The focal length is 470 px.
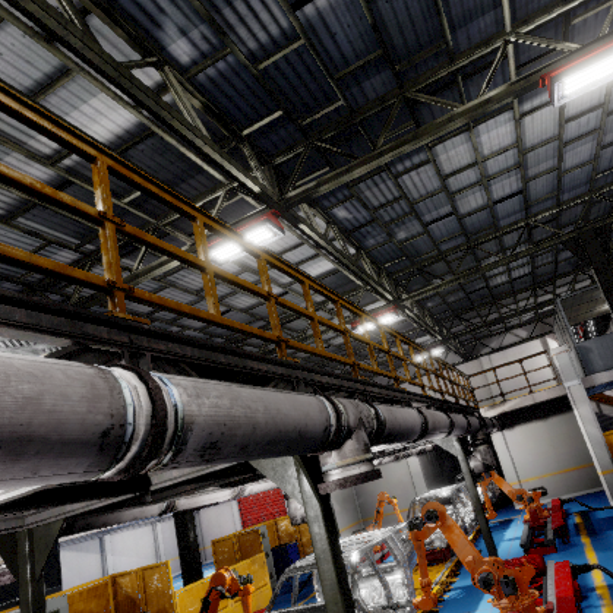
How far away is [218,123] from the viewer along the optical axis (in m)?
8.26

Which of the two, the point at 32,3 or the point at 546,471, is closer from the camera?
the point at 32,3

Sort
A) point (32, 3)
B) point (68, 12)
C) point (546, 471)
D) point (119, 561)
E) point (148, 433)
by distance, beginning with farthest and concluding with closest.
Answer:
point (119, 561), point (546, 471), point (68, 12), point (32, 3), point (148, 433)

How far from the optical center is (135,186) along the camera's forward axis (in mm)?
3804

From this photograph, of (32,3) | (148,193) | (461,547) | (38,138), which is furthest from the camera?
(38,138)

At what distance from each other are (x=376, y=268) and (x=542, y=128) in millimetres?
6195

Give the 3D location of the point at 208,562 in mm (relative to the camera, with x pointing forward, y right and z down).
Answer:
(33980, -7019, 18850)

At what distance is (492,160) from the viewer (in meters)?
11.1

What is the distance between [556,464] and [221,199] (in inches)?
667

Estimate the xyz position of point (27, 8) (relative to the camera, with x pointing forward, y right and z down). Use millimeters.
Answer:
(5131, -2662, -2866)

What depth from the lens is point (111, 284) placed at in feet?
10.1

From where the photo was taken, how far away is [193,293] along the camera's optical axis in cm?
1408

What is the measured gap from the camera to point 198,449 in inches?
95.2

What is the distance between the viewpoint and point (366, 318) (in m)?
7.90

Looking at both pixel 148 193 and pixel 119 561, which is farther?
pixel 119 561

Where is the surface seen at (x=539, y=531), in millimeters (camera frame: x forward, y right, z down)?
(13133, 7138, 6911)

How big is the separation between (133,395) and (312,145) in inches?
310

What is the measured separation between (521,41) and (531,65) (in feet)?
3.31

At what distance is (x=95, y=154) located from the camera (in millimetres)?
3479

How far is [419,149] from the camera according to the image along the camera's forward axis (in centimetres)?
1018

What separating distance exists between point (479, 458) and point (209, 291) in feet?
33.0

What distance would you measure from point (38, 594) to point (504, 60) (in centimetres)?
1057
